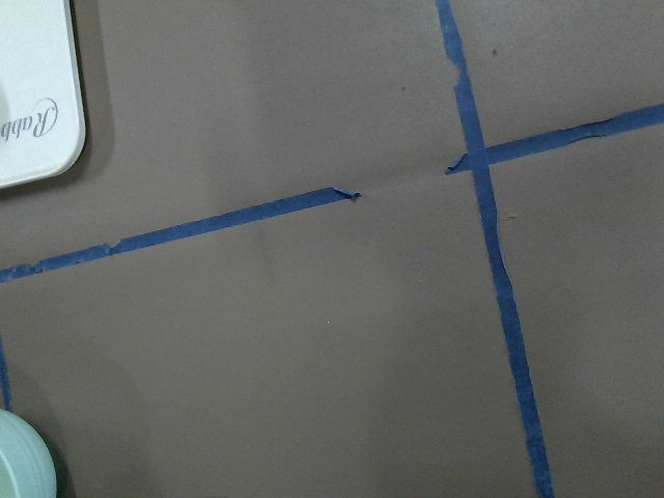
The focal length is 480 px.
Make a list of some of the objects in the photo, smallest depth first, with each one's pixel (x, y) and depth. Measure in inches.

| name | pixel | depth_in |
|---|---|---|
| blue tape strip | [556, 140] | 10.6 |
| blue tape strip | [478, 162] | 11.1 |
| blue tape strip | [327, 195] | 12.1 |
| light green bowl | [27, 470] | 13.0 |
| white plastic tray | [43, 126] | 14.4 |
| blue tape strip | [5, 392] | 15.4 |

